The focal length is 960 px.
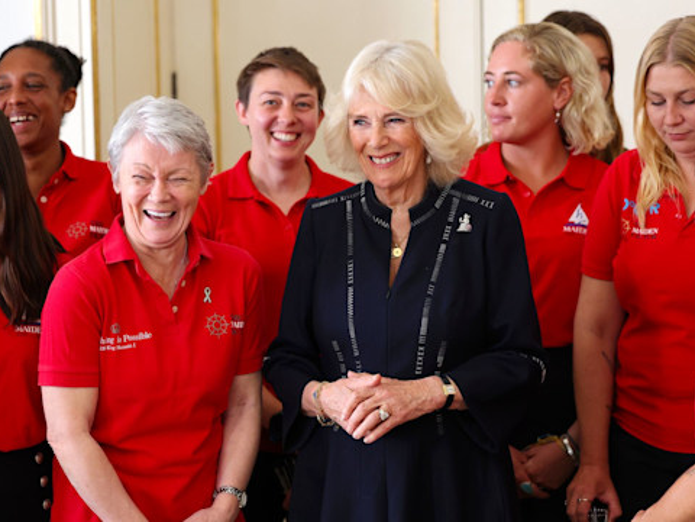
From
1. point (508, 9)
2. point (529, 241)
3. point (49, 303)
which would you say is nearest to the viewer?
point (49, 303)

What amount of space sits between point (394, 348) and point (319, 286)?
0.86ft

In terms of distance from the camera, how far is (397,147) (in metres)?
2.36

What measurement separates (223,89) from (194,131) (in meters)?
2.91

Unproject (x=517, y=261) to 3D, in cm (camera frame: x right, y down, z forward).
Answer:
(40, 0, 231)

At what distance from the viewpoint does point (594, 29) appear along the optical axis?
3.49 m

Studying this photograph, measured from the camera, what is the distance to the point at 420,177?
2.41 metres

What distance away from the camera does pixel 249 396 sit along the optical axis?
2.42 m

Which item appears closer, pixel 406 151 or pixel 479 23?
pixel 406 151

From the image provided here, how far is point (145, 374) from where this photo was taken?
221 cm

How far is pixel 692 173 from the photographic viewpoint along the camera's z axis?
2.49 meters

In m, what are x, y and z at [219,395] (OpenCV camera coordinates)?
(-0.31, 0.32, 2.32)

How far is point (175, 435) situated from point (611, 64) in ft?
7.17

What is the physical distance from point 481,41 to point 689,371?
8.86 ft

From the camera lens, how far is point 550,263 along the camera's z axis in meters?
2.78

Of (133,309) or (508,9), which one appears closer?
(133,309)

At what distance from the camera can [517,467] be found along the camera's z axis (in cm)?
268

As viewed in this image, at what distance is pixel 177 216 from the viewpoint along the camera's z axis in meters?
2.29

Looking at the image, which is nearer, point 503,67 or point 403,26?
point 503,67

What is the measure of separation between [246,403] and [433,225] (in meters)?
0.64

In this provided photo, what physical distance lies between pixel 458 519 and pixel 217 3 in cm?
361

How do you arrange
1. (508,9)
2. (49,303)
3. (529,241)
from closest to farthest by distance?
(49,303) → (529,241) → (508,9)

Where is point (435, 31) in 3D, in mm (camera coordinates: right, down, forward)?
(439, -1152, 4855)
